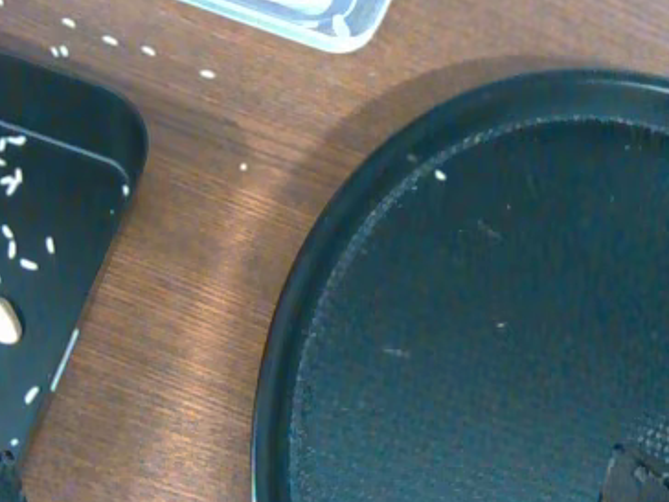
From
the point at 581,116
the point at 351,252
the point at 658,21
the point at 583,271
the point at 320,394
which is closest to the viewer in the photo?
the point at 320,394

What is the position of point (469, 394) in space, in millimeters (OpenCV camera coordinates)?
(57, 60, 250)

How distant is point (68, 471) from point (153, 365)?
0.157 feet

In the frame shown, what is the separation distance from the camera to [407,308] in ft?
0.84

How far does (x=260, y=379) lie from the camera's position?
0.714 feet

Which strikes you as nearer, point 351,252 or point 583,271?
point 351,252

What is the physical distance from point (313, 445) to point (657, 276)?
0.607 feet

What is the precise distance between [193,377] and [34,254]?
0.08 meters

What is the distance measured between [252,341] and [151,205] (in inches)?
2.83

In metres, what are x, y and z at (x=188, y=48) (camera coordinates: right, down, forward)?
(-0.068, -0.094, 0.280)

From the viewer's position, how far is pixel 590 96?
304mm

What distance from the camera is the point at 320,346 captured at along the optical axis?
0.24 metres

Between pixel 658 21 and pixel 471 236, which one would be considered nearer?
pixel 471 236

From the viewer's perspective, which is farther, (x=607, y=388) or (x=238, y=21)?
(x=238, y=21)

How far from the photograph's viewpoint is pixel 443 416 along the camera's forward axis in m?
0.24

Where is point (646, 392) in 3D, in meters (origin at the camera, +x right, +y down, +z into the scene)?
(0.140, 0.064, 0.268)

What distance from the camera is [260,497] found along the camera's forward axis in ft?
0.67

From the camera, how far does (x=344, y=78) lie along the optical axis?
0.29m

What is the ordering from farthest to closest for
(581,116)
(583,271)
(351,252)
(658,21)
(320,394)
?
(658,21) > (581,116) > (583,271) > (351,252) > (320,394)

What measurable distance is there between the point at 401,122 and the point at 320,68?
0.05 m

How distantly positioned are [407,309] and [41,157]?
16.6 centimetres

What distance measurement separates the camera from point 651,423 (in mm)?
263

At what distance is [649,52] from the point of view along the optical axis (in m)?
0.34
